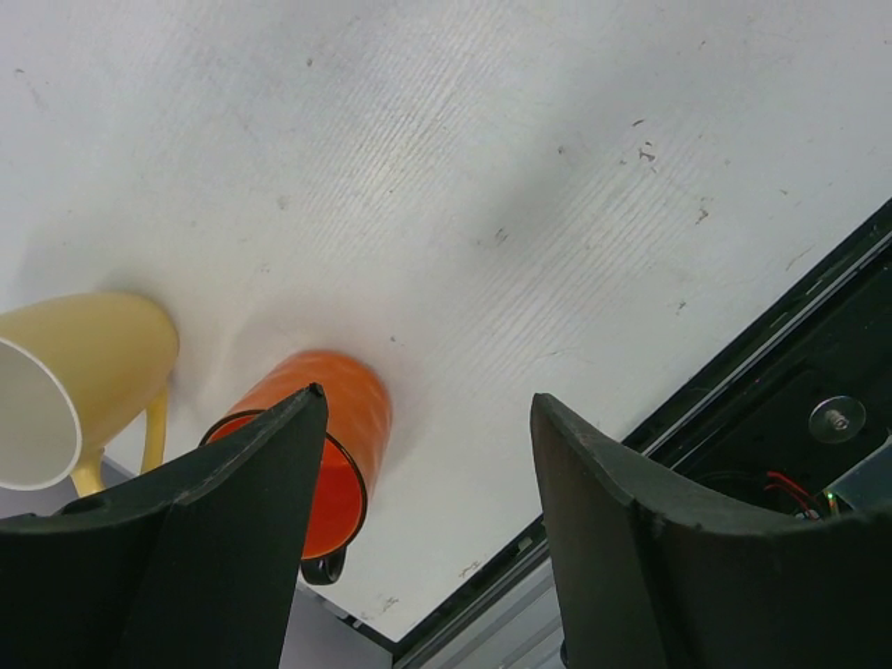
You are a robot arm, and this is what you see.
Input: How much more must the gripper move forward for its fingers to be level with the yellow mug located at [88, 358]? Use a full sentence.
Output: Only counting the approach direction, the yellow mug located at [88, 358] is forward of the fingertip plane by 7.2 centimeters.
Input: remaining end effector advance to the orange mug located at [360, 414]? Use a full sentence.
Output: The approach depth from the fingertips to the orange mug located at [360, 414] is about 6.9 centimeters.
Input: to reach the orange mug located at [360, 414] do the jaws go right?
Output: nope
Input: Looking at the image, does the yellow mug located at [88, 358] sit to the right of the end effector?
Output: nope
